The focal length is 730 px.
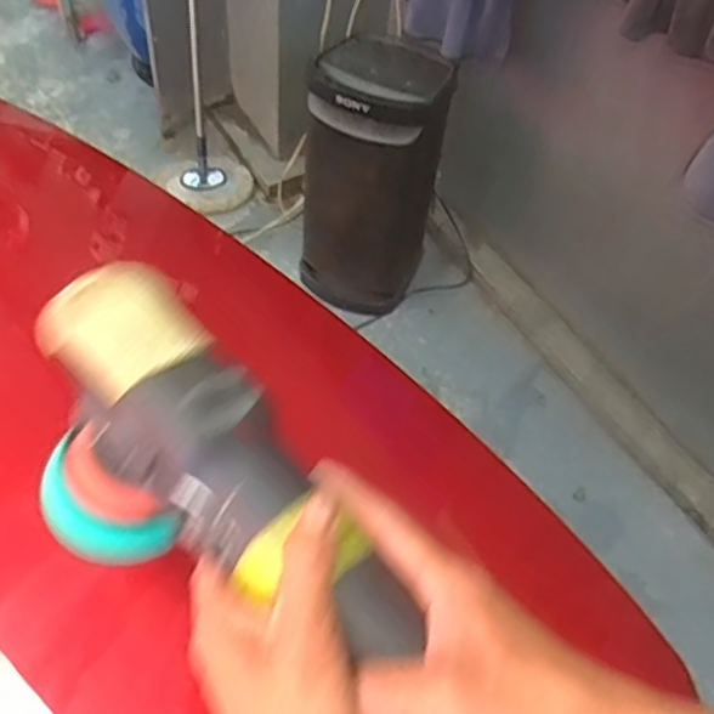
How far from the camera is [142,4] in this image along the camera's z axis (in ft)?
6.440

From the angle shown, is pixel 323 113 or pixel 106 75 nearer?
pixel 323 113

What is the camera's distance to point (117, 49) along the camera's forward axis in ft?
8.310

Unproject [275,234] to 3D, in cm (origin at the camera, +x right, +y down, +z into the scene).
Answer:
(-23.0, -34.2, 205.9)

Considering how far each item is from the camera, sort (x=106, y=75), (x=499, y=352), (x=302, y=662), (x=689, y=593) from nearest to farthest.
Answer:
(x=302, y=662) → (x=689, y=593) → (x=499, y=352) → (x=106, y=75)

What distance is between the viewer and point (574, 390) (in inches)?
70.22

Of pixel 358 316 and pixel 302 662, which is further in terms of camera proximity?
pixel 358 316

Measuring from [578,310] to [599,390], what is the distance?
0.696 feet

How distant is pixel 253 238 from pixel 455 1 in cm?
88.9

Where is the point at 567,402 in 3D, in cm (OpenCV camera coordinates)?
(50.5, 10.9, 176.1)

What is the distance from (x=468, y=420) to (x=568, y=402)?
0.253m

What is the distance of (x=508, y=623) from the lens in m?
0.310

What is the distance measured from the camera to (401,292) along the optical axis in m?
1.868

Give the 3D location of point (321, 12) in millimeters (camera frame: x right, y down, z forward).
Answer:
(-84, -809, 1728)

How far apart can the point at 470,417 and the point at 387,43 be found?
2.834 ft

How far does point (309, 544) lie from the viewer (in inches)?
12.20

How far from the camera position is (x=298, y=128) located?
2075mm

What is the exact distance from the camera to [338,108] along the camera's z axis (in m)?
1.480

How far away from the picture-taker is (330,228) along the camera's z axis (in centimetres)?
176.0

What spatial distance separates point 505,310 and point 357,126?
26.62 inches

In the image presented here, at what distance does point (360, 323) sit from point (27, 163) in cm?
96.1

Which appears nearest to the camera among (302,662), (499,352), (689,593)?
(302,662)

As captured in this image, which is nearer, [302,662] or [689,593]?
[302,662]
